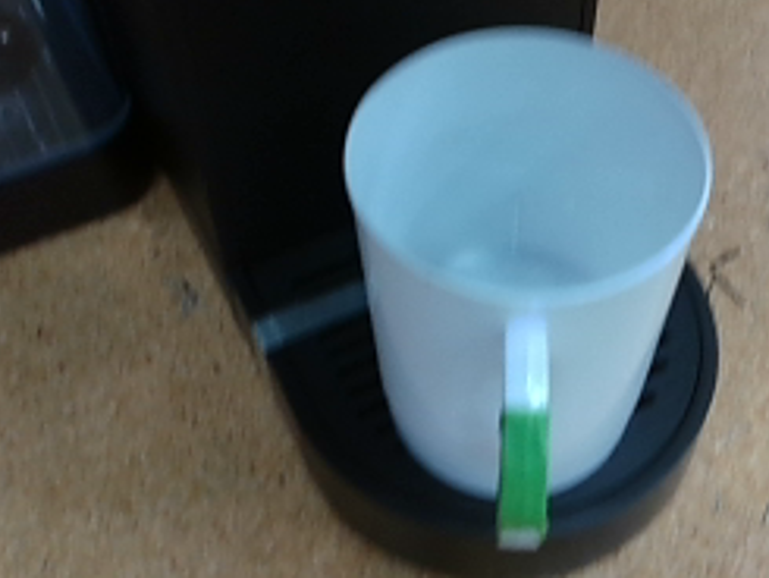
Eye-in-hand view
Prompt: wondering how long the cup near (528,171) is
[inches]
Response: roughly 4 inches

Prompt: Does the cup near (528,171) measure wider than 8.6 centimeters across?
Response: nope

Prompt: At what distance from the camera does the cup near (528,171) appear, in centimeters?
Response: roughly 24 centimeters

